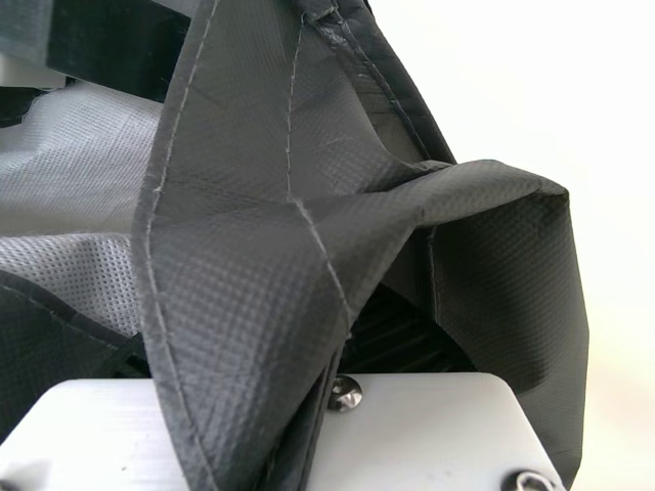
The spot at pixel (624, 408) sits 31 cm from the camera.
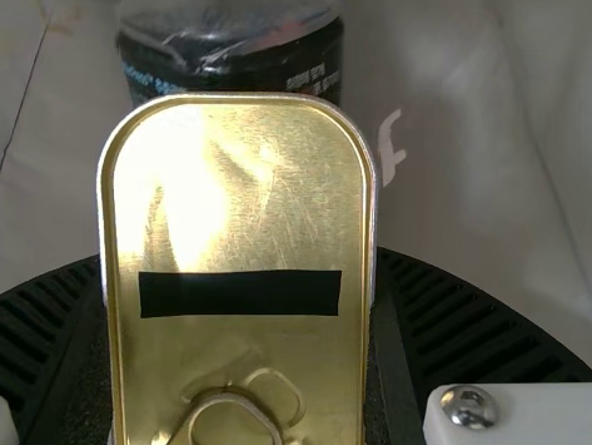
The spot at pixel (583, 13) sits 26 cm from the camera.
